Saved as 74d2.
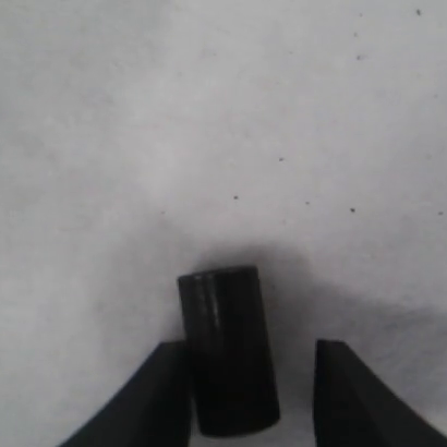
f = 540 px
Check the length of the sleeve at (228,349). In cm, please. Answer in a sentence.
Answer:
It's 3.4 centimeters long.
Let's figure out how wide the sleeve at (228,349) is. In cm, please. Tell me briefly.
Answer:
Probably around 1.7 centimeters.
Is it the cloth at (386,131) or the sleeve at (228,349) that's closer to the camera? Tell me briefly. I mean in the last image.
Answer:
The sleeve, by the look of it.
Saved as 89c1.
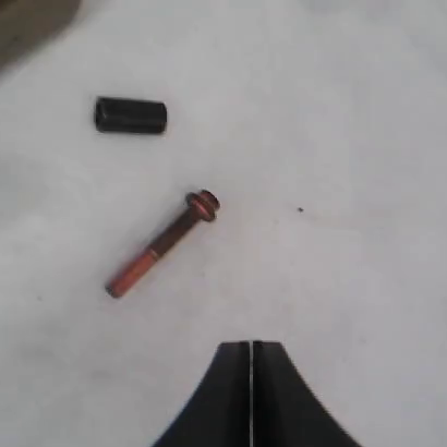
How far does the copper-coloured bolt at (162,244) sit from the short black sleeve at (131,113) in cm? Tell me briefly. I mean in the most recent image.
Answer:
Roughly 7.2 centimeters.
